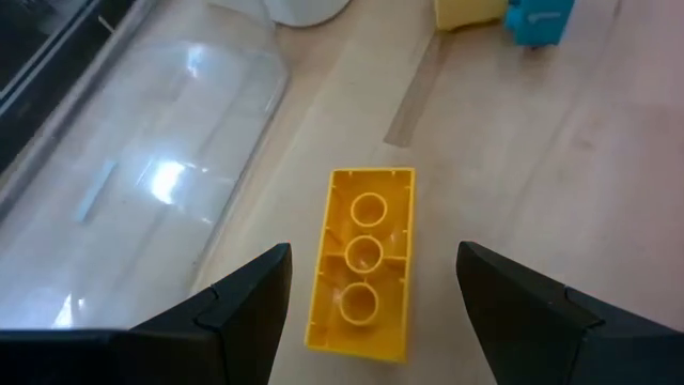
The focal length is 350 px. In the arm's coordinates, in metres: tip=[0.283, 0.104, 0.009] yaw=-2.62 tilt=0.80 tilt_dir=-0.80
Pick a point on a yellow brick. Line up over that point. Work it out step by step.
Yellow brick: pixel (361, 272)
Where the gripper would land: (380, 260)
Error right in the picture ≈ -0.006 m
Error up in the picture ≈ -0.004 m
Picture right, in the arm's axes = (cos(yaw), sin(yaw)) = (cos(-2.62), sin(-2.62)) = (-0.867, -0.498)
Picture up, in the arm's axes = (-sin(yaw), cos(yaw)) = (0.498, -0.867)
Move = error right × picture right + error up × picture up = -0.006 × (-0.867, -0.498) + (-0.004) × (0.498, -0.867) = (0.003, 0.006) m
Goal = tip + move = (0.283, 0.104) + (0.003, 0.006) = (0.286, 0.110) m
Distance to move = √(0.003² + 0.006²) = 0.007 m
Lined up before the move (within 0.02 m)? 0.007 < 0.02, so yes
